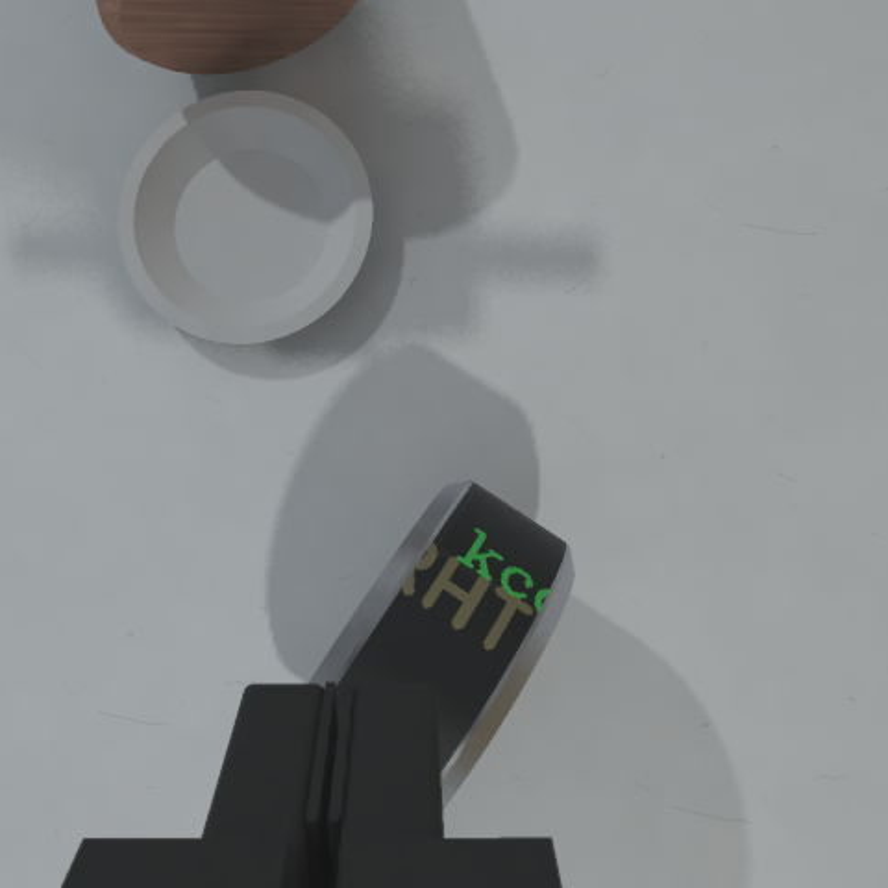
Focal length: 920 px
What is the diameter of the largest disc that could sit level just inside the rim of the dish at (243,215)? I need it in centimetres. 6.3 cm
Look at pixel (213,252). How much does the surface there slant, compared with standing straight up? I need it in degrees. 90°
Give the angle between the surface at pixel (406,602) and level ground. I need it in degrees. 20°
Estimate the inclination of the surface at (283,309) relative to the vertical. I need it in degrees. 48°
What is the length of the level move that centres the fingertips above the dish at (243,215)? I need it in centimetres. 12.3 cm
